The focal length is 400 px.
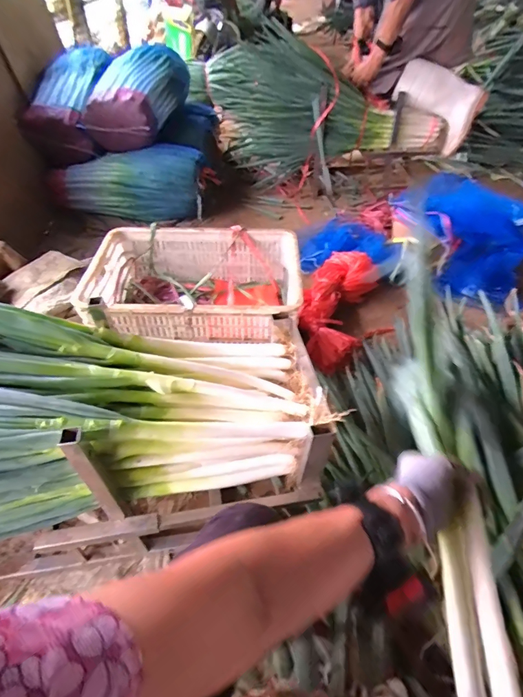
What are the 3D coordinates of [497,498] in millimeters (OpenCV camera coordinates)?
(438, 279, 744)

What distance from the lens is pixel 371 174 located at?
1.91m

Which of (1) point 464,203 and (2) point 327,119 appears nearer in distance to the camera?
(1) point 464,203

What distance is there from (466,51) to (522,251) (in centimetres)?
96.0

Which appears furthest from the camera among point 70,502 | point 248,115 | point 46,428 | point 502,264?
point 248,115

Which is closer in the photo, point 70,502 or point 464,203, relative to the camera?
point 70,502

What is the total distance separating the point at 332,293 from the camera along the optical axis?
4.150ft

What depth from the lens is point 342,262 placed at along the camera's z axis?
1.37 metres

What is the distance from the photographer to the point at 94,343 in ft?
2.27

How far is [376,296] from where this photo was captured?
1340mm

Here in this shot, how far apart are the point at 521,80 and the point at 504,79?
11.1 cm

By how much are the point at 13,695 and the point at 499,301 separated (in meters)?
1.45

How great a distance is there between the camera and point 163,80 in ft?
5.10

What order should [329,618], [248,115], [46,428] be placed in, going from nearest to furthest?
[46,428] < [329,618] < [248,115]

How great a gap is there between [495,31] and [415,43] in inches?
40.66

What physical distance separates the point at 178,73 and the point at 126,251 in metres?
1.00

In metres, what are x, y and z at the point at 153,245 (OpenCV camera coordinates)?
(-0.305, -0.290, 1.127)

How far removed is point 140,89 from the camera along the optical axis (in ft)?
4.74

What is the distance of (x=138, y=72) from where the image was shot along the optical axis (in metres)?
1.49

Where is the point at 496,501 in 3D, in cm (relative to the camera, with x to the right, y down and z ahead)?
(43.7, 28.5, 74.4)

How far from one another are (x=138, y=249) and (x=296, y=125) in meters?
0.99

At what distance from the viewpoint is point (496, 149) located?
2012mm

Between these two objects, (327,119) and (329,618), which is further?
(327,119)
